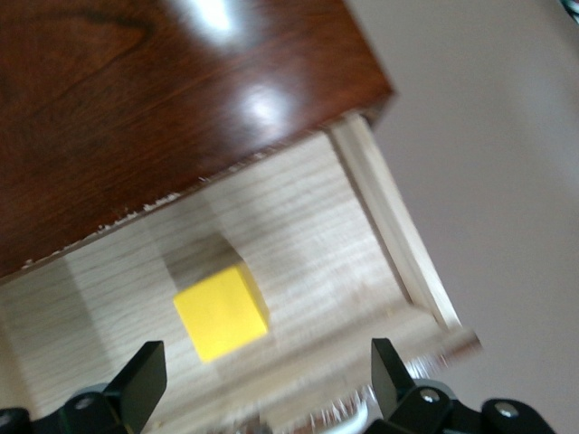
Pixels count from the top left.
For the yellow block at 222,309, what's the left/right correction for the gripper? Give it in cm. Left 3.3 centimetres
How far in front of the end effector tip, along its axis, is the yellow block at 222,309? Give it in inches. 2.4 inches
